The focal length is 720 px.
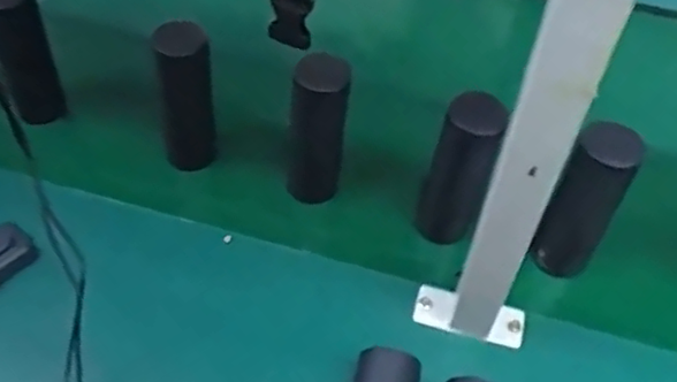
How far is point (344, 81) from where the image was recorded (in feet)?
2.101

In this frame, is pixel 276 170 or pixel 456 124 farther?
pixel 276 170

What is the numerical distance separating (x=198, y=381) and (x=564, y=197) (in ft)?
1.313

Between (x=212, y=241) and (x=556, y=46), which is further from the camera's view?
(x=212, y=241)

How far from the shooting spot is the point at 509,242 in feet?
1.782

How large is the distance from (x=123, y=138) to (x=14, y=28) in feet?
0.544

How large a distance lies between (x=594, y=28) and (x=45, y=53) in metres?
0.632

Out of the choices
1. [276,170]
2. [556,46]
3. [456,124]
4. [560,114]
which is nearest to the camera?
[556,46]

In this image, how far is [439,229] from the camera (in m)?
0.746

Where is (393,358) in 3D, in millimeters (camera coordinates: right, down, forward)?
(46, 141, 605)

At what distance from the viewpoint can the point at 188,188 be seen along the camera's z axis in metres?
0.783

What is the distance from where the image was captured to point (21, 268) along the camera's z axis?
27.48 inches

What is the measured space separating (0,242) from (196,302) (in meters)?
0.202

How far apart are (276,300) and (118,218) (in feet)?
0.590

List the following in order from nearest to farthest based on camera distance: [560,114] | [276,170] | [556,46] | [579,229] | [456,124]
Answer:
[556,46], [560,114], [456,124], [579,229], [276,170]

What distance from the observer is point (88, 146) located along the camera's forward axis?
2.714 feet

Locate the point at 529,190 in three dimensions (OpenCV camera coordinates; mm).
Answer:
(129, 0, 493)

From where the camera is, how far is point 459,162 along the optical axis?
64.9 centimetres

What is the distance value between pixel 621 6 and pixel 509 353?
383 millimetres

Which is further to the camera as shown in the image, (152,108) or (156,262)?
(152,108)

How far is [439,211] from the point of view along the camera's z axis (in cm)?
72.6

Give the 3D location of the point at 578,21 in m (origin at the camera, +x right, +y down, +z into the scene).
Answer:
(0.123, -0.087, 0.375)

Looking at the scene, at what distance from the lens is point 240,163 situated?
770 millimetres
